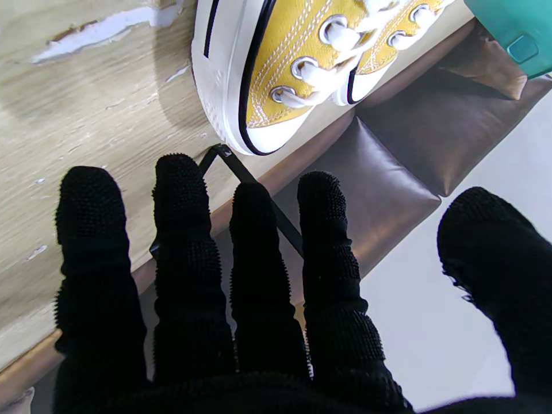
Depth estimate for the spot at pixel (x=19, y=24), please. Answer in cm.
8.4 centimeters
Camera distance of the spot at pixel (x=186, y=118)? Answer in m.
0.197 meters
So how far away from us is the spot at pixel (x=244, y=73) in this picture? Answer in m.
0.133 meters
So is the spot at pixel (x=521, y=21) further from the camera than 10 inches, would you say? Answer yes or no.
Yes
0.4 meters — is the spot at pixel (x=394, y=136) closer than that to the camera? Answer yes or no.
No
